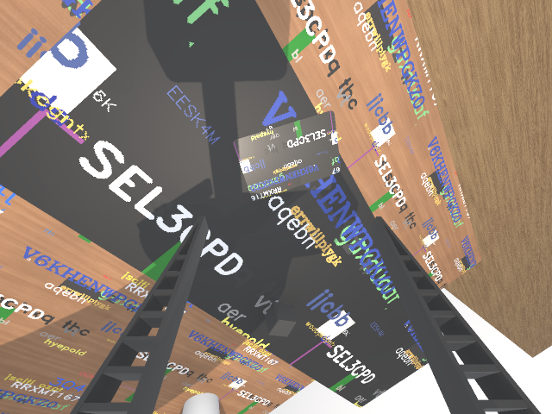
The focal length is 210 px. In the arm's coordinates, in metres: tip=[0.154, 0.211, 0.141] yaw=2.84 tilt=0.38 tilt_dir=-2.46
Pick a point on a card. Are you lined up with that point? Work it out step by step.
Card: pixel (289, 155)
Spot straight below the gripper: (268, 187)
Gap right in the image ≈ 0.019 m
Gap up in the image ≈ 0.027 m
Image right, in the arm's axes = (cos(yaw), sin(yaw)) = (cos(2.84), sin(2.84)) = (-0.955, 0.297)
Image up, in the arm's axes = (-sin(yaw), cos(yaw)) = (-0.297, -0.955)
Move = gap right × image right + gap up × image up = 0.019 × (-0.955, 0.297) + 0.027 × (-0.297, -0.955) = (-0.026, -0.020) m
Goal = tip + move = (0.154, 0.211) + (-0.026, -0.020) = (0.128, 0.191) m
Distance to move = √((-0.026)² + (-0.020)²) = 0.033 m
Lined up (within 0.02 m)? 0.033 ≥ 0.02, so no
